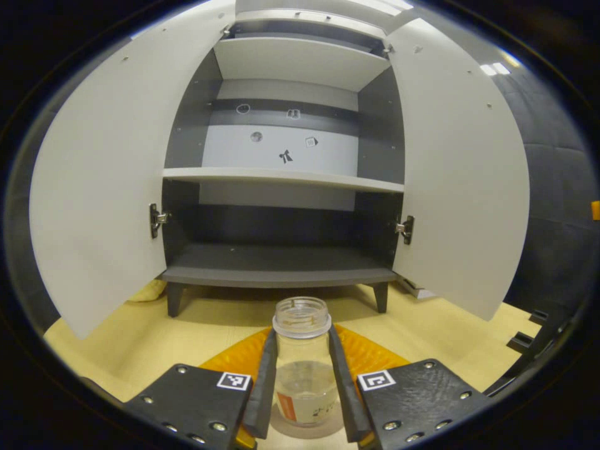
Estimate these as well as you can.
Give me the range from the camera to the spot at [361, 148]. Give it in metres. 0.600
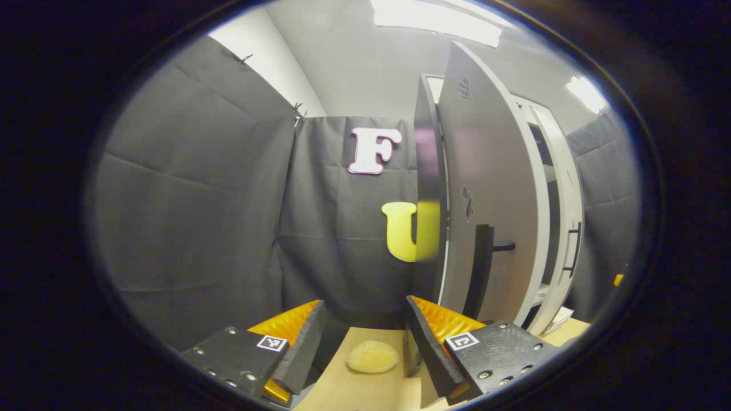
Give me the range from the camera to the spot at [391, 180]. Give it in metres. 0.911
